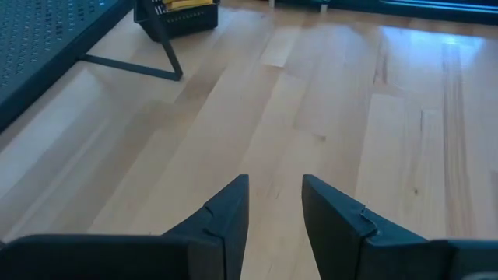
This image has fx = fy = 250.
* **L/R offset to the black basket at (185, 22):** left by 132 mm
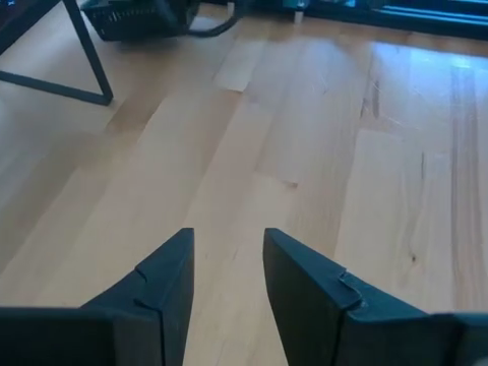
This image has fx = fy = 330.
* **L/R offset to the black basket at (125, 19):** left by 109 mm
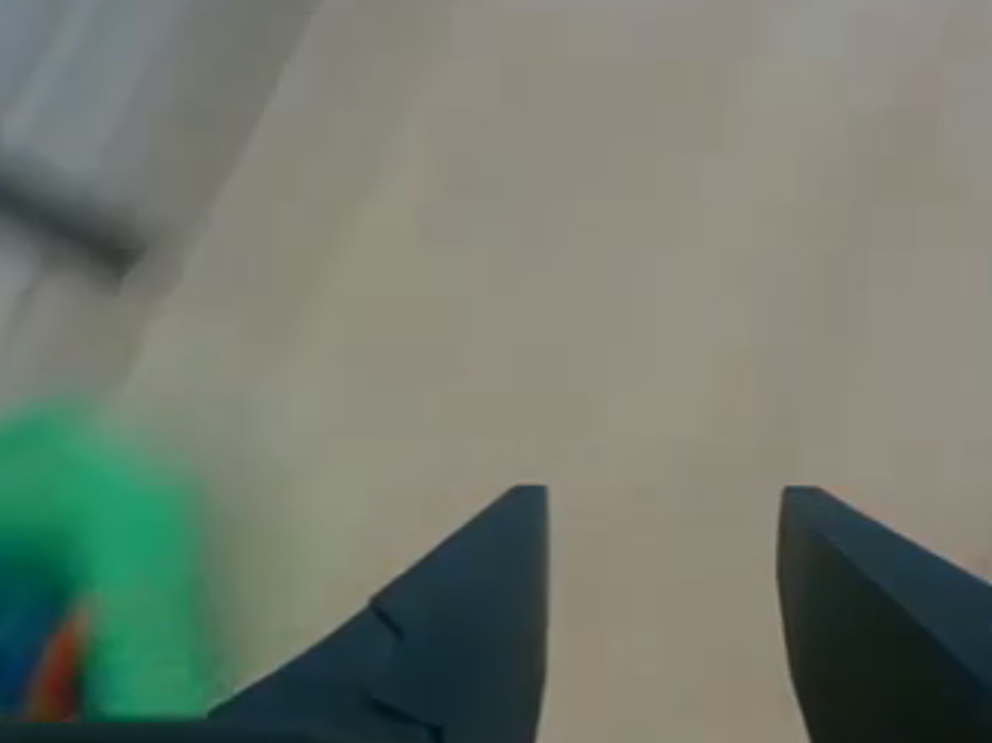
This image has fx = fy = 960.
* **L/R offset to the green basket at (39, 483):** left by 150 mm
